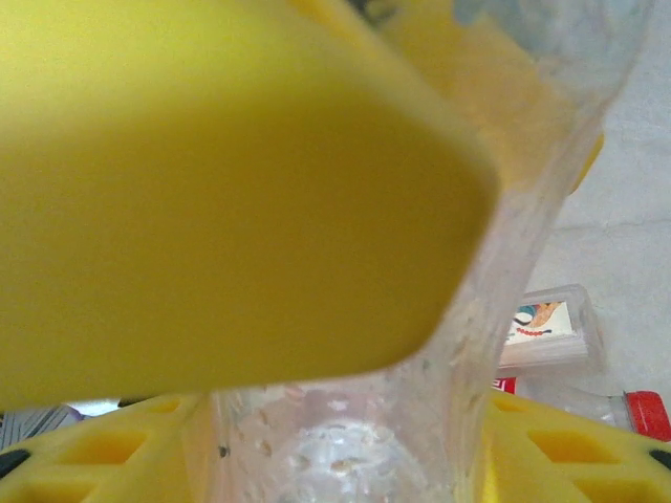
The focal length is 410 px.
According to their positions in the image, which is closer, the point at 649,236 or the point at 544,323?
the point at 544,323

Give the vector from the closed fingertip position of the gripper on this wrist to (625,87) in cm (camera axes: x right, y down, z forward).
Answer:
(29.6, -20.2, 31.9)

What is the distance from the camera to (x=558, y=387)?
0.322m

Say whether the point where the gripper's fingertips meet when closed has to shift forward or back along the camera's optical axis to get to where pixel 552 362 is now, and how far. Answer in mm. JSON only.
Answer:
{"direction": "forward", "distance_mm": 203}

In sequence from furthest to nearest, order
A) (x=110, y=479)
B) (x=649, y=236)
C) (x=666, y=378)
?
(x=649, y=236) → (x=666, y=378) → (x=110, y=479)

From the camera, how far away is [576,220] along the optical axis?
0.377 meters

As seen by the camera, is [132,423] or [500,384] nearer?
[132,423]

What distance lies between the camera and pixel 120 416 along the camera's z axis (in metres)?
0.074

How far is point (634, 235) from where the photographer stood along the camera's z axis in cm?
34.1

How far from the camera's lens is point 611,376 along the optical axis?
0.304 metres

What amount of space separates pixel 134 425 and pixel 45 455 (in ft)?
0.042

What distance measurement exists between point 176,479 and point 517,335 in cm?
28.6

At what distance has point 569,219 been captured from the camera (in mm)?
381

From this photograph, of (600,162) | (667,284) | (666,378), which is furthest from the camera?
(600,162)

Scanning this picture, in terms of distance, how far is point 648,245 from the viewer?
332 mm

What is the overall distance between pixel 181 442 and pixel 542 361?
29.2 centimetres

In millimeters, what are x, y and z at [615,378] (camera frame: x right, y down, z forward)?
(211, 93, 302)

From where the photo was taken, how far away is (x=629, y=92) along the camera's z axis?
0.406 metres

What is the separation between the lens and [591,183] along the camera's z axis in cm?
38.5

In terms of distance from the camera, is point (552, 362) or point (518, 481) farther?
point (552, 362)

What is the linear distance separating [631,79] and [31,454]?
0.536 metres

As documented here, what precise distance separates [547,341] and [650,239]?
5.42 inches

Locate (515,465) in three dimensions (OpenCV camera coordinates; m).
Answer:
(0.029, 0.033, 0.064)

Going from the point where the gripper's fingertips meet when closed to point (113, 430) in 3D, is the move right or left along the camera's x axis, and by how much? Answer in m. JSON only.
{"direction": "left", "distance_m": 0.039}

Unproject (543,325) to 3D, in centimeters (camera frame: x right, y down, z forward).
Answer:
(15.3, 5.2, 29.4)

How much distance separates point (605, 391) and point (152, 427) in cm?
33.8

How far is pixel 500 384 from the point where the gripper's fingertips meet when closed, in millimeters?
248
